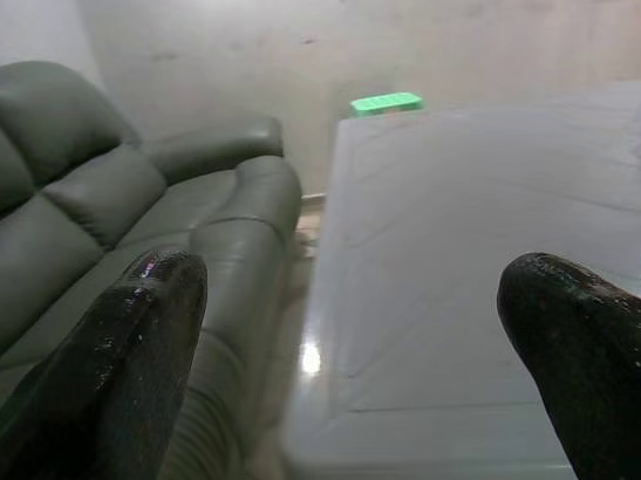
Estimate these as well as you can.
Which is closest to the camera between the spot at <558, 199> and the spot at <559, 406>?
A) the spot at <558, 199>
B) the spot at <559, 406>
B) the spot at <559, 406>
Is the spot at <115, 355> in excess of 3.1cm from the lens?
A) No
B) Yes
B) Yes
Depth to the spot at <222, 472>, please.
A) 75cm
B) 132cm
A) 75cm
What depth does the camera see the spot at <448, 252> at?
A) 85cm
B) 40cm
B) 40cm
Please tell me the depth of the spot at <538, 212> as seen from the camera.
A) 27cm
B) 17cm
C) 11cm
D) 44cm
D) 44cm
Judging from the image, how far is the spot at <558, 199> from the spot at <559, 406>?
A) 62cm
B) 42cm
B) 42cm
